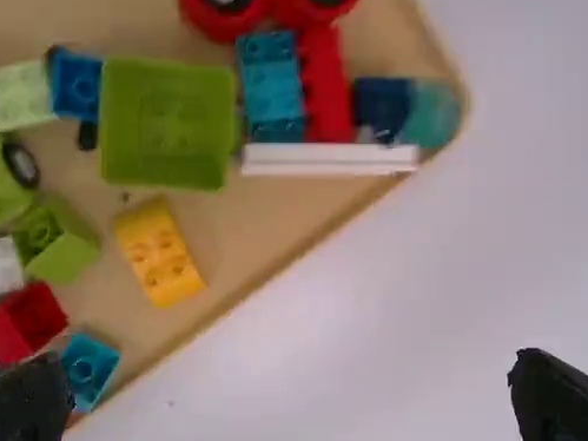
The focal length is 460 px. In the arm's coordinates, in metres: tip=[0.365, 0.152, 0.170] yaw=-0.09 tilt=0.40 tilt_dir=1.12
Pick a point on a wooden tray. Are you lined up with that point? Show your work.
Wooden tray: pixel (256, 230)
Going straight down, the gripper lands at: (243, 237)
Gap right in the image ≈ 0.008 m
Gap up in the image ≈ 0.005 m
Image right, in the arm's axes = (cos(yaw), sin(yaw)) = (cos(-0.09), sin(-0.09)) = (0.996, -0.090)
Image up, in the arm's axes = (-sin(yaw), cos(yaw)) = (0.090, 0.996)
Move = gap right × image right + gap up × image up = 0.008 × (0.996, -0.090) + 0.005 × (0.090, 0.996) = (0.008, 0.004) m
New position = tip + move = (0.365, 0.152) + (0.008, 0.004) = (0.373, 0.156) m
Distance to move = √(0.008² + 0.004²) = 0.009 m
Lined up (within 0.02 m)? 0.009 < 0.02, so yes
